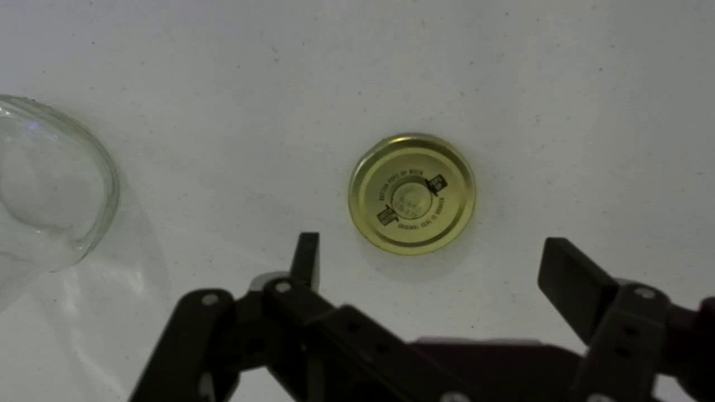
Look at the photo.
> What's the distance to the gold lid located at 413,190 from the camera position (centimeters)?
20.5 cm
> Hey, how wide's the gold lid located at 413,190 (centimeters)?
6.4 cm
